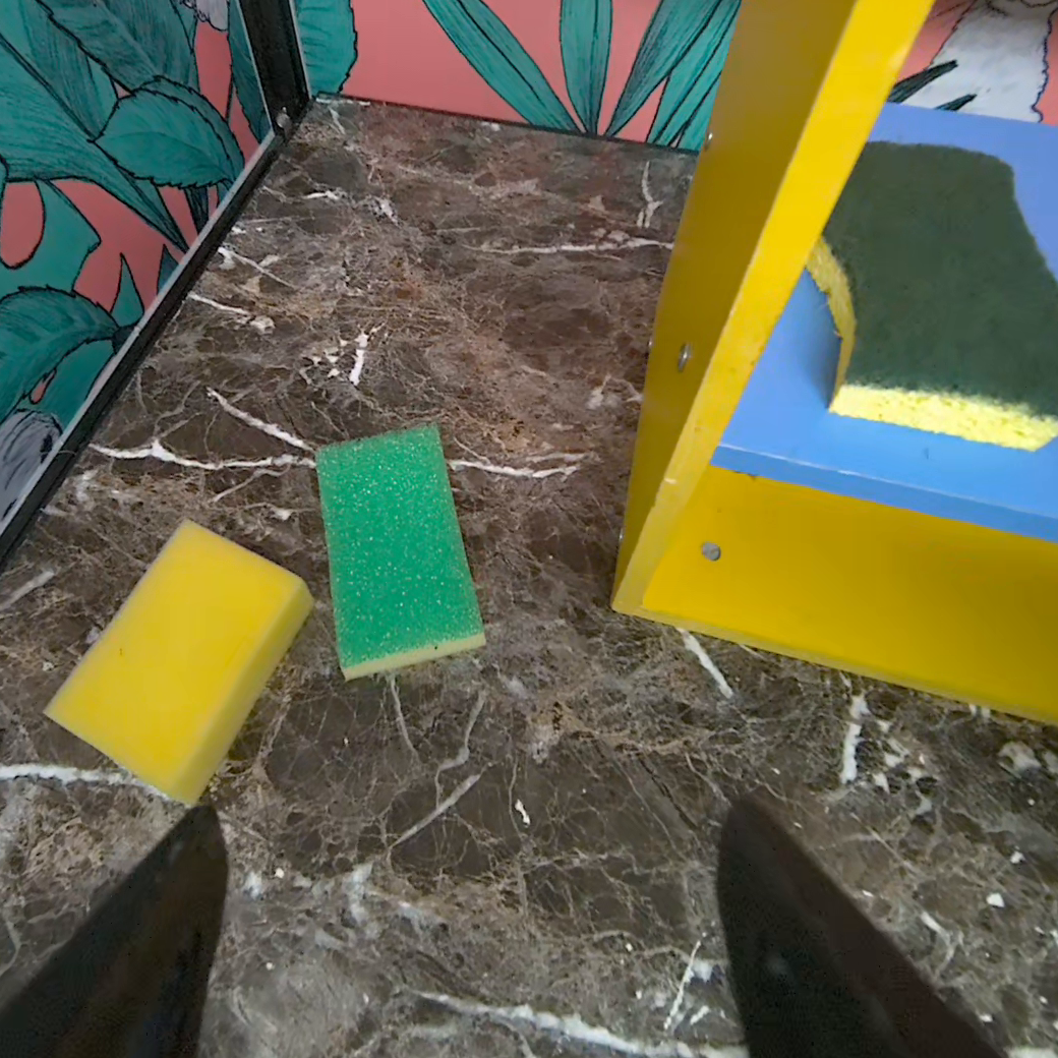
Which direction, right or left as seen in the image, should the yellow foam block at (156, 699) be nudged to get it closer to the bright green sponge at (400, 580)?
Right.

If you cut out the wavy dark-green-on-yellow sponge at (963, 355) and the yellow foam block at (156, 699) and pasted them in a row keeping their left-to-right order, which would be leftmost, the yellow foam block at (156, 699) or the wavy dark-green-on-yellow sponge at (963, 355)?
The yellow foam block.

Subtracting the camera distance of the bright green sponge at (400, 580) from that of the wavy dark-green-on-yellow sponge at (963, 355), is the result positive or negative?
Negative.

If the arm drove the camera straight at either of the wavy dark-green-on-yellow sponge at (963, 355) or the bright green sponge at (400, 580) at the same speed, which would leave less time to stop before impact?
The wavy dark-green-on-yellow sponge.

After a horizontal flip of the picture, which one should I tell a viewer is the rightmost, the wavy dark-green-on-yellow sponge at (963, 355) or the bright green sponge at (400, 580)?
The bright green sponge.

